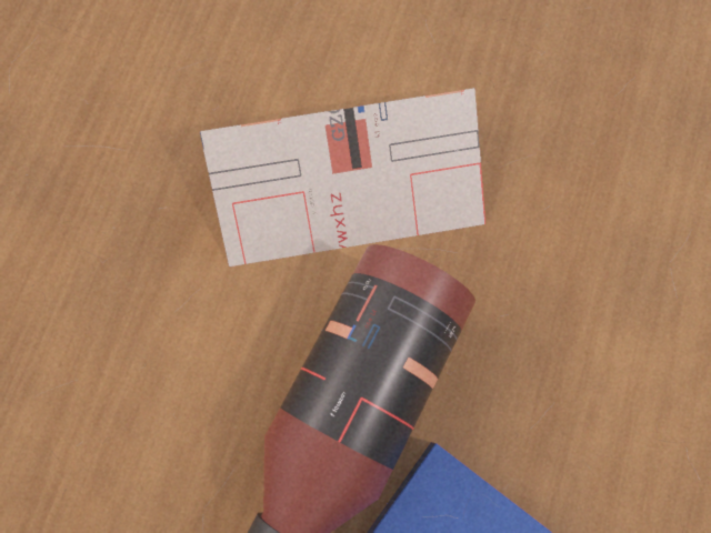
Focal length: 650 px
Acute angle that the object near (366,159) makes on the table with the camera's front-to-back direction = 80°
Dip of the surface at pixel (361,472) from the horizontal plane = 34°
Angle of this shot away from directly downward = 14°
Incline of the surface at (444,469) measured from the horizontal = 0°
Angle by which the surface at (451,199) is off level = 32°
